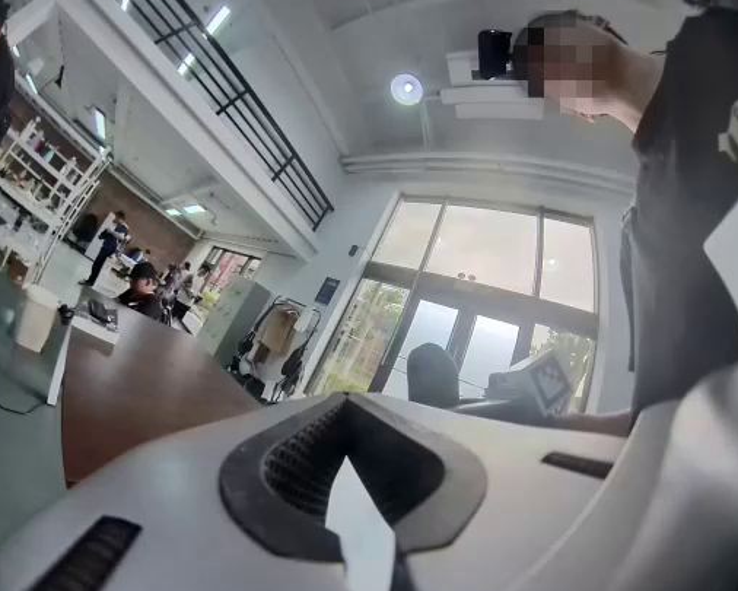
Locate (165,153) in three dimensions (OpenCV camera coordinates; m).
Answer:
(-3.585, -2.527, 2.490)

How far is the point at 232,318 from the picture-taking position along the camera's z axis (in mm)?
3182

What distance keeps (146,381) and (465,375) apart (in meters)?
2.970

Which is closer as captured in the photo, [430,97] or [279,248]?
[430,97]

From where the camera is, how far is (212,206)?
12.070ft

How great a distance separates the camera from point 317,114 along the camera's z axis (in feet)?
10.779

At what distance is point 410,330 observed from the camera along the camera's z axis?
121.93 inches

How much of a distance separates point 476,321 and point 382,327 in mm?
1313

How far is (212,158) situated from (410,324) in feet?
11.228

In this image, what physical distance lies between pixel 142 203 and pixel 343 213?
225.68 inches

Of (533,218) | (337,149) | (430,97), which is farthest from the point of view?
(337,149)

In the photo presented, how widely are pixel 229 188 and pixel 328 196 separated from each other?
2.184 metres

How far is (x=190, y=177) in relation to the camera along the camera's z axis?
3.010m

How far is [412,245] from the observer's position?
368.9 cm

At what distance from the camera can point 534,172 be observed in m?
2.875

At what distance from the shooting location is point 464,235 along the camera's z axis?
345.4 cm

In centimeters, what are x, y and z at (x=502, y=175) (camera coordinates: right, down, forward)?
(235.9, -201.1, 326.0)

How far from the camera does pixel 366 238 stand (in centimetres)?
372.5

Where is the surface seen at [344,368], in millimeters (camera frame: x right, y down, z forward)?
(-350, 1111, 3254)

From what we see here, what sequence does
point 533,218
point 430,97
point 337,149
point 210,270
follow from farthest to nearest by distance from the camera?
point 210,270 > point 337,149 > point 533,218 > point 430,97

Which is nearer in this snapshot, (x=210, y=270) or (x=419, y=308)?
(x=419, y=308)

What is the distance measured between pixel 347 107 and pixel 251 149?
2.344m

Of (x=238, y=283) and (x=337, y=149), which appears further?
(x=337, y=149)
